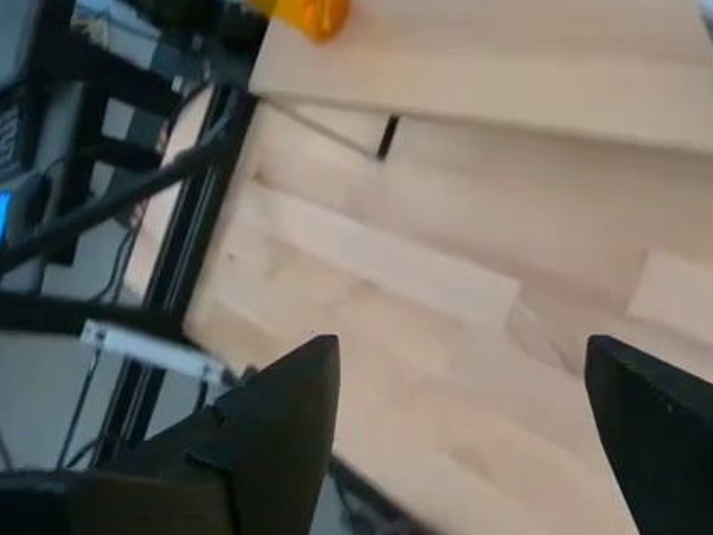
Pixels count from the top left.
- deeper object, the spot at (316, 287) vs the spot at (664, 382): the spot at (316, 287)
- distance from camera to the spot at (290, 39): 37 cm
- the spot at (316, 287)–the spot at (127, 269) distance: 39 cm
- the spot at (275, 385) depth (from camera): 8 cm
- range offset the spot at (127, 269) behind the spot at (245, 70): 15 cm
